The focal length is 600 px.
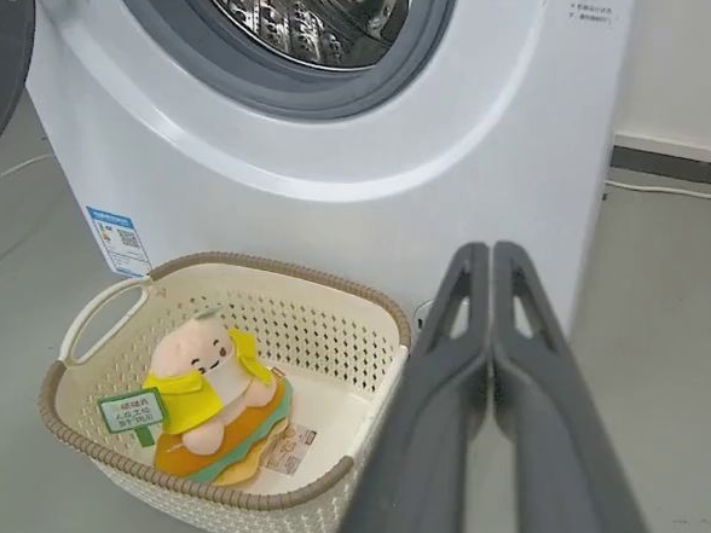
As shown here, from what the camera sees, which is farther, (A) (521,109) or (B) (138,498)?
(B) (138,498)

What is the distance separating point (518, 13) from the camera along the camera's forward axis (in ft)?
1.335

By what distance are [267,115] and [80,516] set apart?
435 mm

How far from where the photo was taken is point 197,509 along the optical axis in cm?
53.5

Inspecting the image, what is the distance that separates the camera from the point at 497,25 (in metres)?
0.421

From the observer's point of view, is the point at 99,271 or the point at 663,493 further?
the point at 99,271

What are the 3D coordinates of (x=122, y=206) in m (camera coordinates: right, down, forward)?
(-0.268, -0.074, 0.757)

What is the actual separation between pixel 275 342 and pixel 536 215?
36.3 centimetres

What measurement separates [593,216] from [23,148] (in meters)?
1.126

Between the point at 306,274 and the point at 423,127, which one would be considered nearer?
the point at 423,127

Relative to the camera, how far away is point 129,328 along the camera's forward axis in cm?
65.6

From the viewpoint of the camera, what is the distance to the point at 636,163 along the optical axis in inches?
38.04

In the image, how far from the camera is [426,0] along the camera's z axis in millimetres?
434

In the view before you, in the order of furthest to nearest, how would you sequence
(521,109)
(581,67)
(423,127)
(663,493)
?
(663,493), (423,127), (521,109), (581,67)

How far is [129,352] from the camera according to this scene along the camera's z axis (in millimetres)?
656

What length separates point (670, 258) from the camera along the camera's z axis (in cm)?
82.4

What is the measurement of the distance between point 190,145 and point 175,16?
0.128m

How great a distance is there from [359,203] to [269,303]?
18.5cm

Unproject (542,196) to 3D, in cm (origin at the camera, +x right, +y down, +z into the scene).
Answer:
(15.6, -5.9, 47.7)

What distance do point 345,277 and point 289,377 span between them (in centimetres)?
15.4

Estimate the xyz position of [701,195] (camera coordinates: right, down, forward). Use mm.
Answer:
(592, -121, 923)

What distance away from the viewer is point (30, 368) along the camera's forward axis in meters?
0.809

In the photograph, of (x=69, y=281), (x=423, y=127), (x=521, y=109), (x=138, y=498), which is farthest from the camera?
(x=69, y=281)
